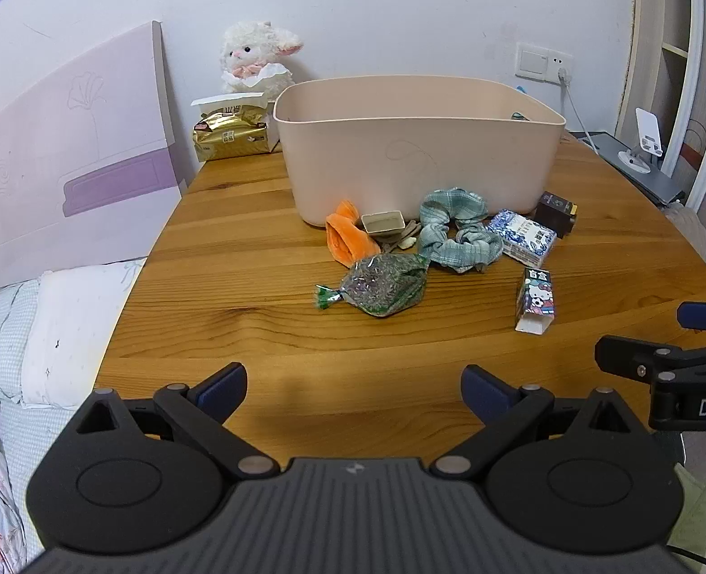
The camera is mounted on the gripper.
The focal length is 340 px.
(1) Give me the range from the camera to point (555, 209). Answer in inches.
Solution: I'd say 11.7 inches.
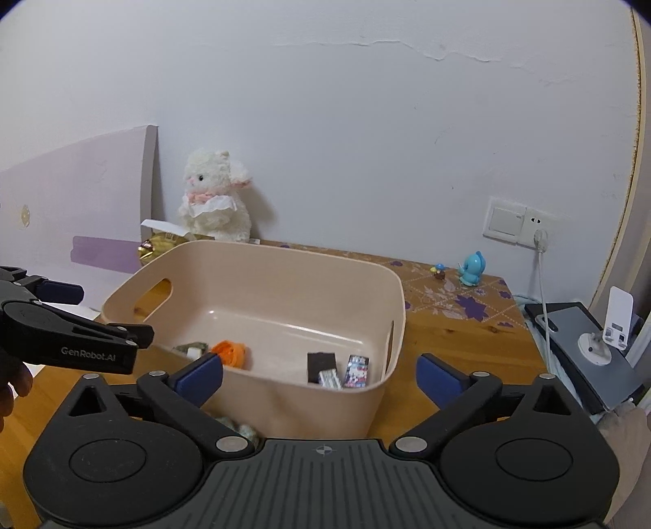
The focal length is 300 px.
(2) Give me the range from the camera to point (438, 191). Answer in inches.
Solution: I'd say 21.8 inches.
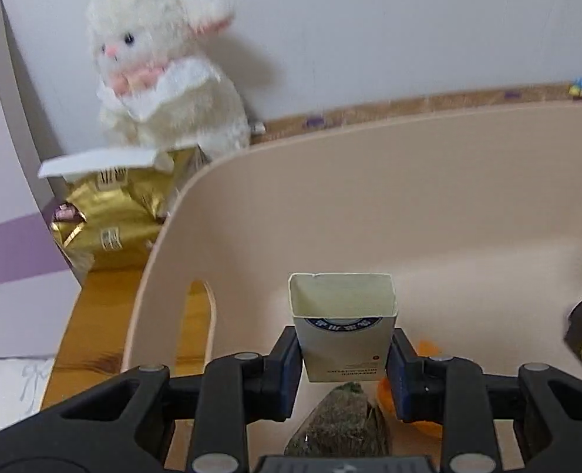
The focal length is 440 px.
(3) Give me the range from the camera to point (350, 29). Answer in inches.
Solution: I'd say 17.8 inches.
